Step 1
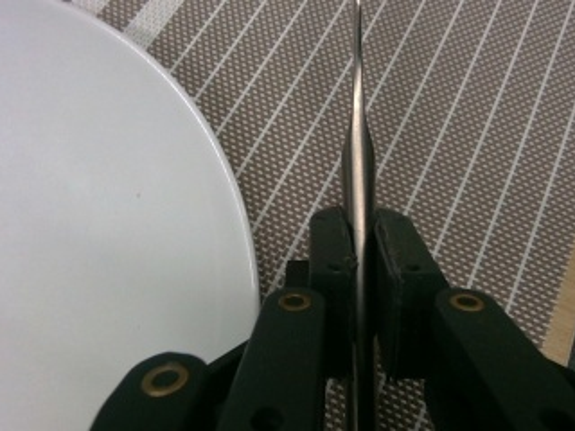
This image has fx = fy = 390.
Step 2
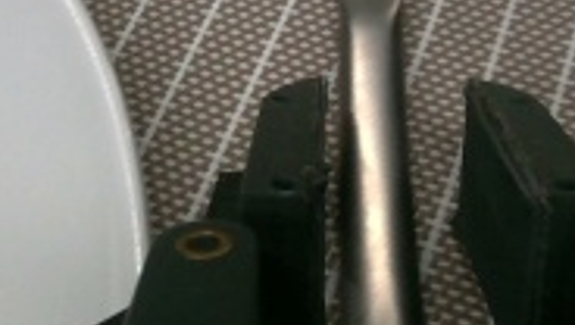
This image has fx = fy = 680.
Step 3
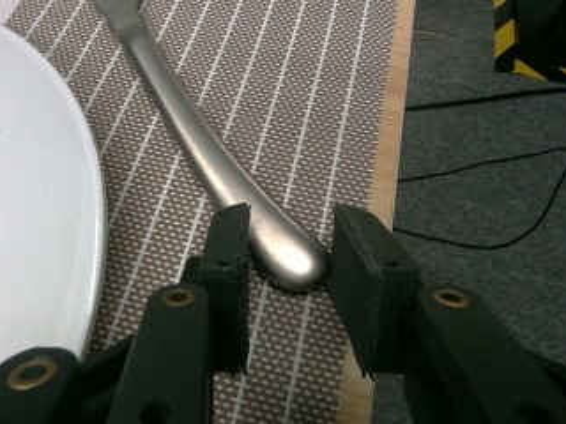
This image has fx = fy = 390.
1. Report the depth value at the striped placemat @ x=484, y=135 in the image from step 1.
about 123 millimeters
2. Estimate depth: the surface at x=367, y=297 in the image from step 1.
about 89 millimeters
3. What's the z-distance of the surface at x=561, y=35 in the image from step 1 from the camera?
about 134 millimeters
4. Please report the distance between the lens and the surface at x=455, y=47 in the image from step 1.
about 133 millimeters
